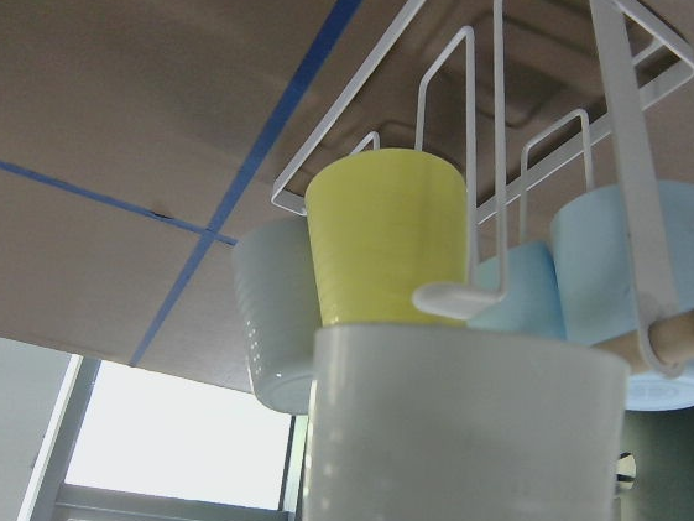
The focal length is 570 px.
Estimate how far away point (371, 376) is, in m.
0.11
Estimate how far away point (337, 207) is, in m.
0.23
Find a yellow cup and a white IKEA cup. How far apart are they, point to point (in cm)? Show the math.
Yellow cup: pixel (386, 209), depth ≈ 22.5 cm
White IKEA cup: pixel (463, 446), depth ≈ 10.5 cm
Gap in the image plane ≈ 6.2 cm
Depth gap = 22.5 - 10.5 = 12.0 cm
Distance = sqrt(gap in the image plane^2 + depth gap^2) = sqrt(6.2^2 + 12.0^2) = 13.5 cm
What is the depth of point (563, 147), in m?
0.34
